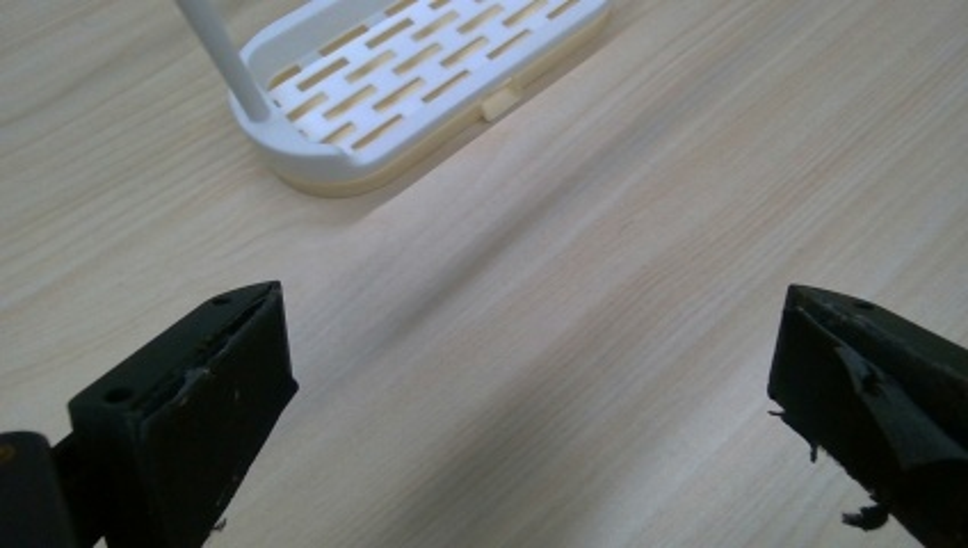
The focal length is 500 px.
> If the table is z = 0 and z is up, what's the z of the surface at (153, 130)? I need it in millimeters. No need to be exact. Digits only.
0
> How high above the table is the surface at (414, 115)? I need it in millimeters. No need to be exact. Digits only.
16
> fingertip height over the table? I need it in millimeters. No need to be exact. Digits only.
53
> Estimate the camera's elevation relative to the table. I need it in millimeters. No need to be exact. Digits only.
161
